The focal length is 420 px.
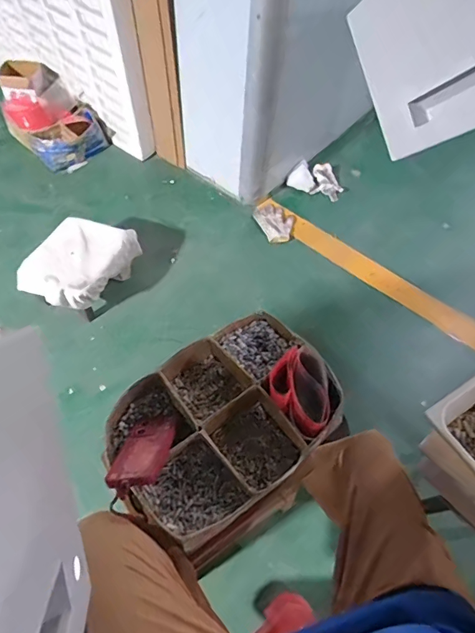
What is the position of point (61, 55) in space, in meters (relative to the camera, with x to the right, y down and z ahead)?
(-0.709, -1.052, 1.701)

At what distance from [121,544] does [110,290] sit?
1.005 meters

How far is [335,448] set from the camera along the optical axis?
0.814 meters

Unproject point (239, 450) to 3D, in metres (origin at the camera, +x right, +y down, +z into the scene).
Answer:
(0.004, 0.238, 0.749)

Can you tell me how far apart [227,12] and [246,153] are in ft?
1.465

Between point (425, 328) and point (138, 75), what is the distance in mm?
1349

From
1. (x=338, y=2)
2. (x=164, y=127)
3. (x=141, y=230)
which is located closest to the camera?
(x=338, y=2)

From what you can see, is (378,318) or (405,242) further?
(405,242)

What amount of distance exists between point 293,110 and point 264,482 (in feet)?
5.116

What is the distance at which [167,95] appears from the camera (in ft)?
5.197

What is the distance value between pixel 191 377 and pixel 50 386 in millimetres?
600

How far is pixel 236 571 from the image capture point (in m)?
0.948

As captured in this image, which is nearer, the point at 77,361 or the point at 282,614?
the point at 282,614

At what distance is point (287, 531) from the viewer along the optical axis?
105.1 cm

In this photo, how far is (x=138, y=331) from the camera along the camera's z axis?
138.1cm

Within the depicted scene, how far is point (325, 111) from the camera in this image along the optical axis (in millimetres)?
1695

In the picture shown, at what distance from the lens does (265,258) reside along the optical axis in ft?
5.197

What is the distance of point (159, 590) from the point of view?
52.6 cm

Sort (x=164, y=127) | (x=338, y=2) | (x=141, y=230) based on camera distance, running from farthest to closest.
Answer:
(x=164, y=127), (x=141, y=230), (x=338, y=2)

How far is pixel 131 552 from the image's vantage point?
0.556 m

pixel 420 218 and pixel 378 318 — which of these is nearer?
pixel 378 318

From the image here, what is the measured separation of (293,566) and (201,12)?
1.544m

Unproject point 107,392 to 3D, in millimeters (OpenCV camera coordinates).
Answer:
(-383, 225, 1247)
